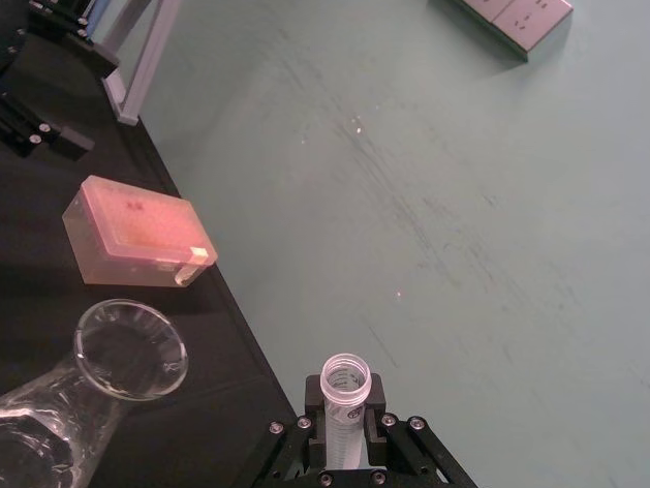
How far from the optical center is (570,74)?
646 millimetres

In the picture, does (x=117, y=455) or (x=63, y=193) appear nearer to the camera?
(x=117, y=455)

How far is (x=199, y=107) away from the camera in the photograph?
106.7cm

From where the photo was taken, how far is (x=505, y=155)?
0.684 metres

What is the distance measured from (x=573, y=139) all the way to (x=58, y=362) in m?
0.723

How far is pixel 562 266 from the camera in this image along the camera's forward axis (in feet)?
2.046

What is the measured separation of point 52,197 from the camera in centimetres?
38.3

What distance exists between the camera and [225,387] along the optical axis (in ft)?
1.277

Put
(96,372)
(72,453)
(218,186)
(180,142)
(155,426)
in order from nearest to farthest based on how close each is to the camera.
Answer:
(96,372) < (72,453) < (155,426) < (218,186) < (180,142)

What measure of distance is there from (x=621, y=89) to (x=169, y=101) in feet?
3.412

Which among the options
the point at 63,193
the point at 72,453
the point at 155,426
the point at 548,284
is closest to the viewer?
the point at 72,453

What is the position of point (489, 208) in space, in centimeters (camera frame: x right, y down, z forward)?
(27.9, -6.1, 68.9)

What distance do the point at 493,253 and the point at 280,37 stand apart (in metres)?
0.688

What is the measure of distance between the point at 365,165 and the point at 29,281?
61.5 cm

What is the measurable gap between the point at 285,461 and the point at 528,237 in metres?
0.640

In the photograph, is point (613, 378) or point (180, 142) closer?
point (613, 378)

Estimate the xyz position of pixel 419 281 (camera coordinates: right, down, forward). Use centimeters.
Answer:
(17.1, 6.8, 73.8)

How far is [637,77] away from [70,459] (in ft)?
2.605

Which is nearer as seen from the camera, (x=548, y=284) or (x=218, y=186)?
(x=548, y=284)

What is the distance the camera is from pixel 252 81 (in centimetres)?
97.9

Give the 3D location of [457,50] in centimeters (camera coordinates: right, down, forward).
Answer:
(24.3, -35.6, 74.3)

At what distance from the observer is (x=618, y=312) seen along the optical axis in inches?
22.82

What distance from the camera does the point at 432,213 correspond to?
0.737 m
